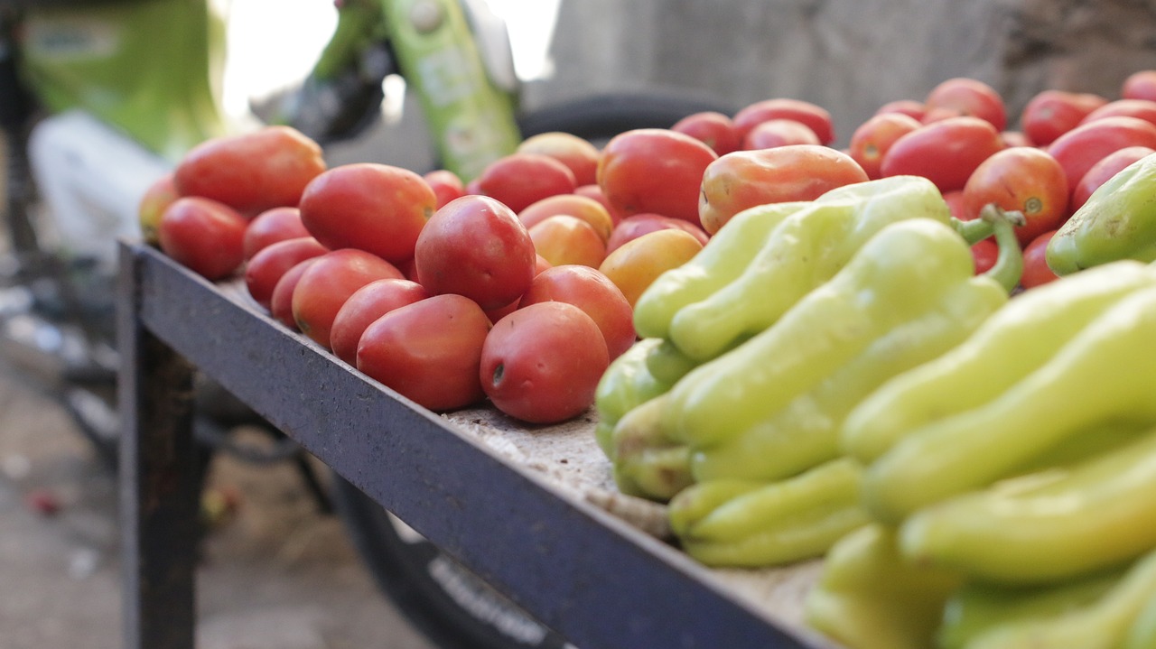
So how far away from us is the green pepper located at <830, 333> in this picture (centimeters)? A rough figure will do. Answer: 48 centimeters
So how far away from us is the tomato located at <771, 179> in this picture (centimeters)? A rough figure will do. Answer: 64 centimeters
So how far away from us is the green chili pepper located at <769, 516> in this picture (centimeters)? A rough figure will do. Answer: 48 centimeters
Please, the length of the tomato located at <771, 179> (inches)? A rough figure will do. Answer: 3 inches
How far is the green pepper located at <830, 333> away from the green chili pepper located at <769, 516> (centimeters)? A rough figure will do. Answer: 6 centimeters
